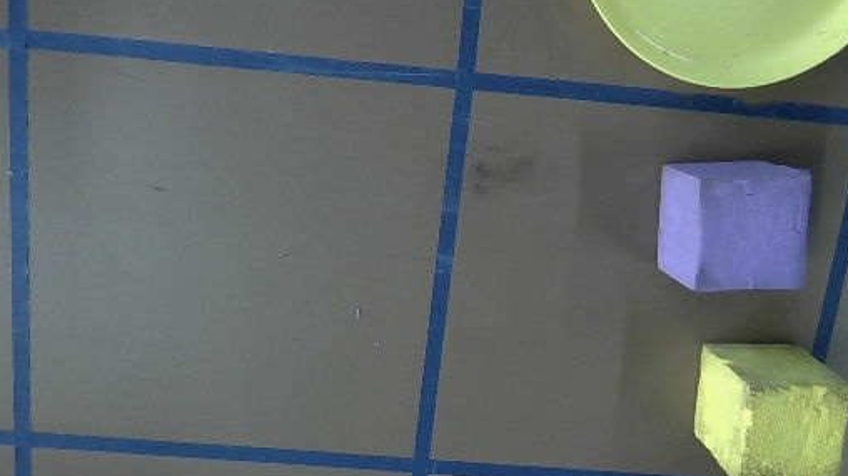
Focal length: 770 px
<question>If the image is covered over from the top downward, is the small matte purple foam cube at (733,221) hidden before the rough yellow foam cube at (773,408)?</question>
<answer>Yes</answer>
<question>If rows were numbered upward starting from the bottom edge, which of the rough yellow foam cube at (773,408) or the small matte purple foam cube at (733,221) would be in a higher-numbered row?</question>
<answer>The small matte purple foam cube</answer>
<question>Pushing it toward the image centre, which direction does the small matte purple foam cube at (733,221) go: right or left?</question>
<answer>Left</answer>
